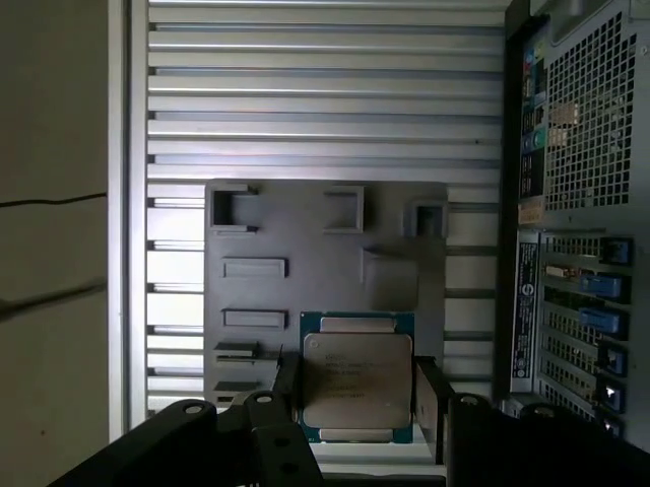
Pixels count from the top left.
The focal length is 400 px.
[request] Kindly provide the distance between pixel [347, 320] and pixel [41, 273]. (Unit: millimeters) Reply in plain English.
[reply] The estimated distance from pixel [41, 273] to pixel [347, 320] is 1322 mm.
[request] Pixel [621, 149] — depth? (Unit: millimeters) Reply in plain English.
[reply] Relative to the camera, pixel [621, 149] sits at a depth of 224 mm.
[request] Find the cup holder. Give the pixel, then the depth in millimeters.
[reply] No cup holder in view, so I can't say.
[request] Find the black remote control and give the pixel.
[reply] This photo doesn't show any black remote control.
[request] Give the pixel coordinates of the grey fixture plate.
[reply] [325, 228]
